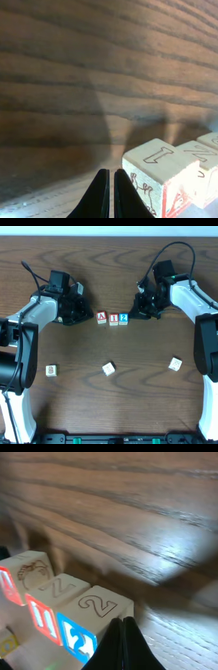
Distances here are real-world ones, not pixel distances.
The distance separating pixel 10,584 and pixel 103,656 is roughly 4.0 in.
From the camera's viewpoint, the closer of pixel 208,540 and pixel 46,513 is pixel 208,540.
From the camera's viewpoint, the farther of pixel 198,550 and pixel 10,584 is pixel 10,584.
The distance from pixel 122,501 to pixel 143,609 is 2.2 in.
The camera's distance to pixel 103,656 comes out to 2.5 in.
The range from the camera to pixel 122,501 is 3.4 in.
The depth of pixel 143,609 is 4.1 in.
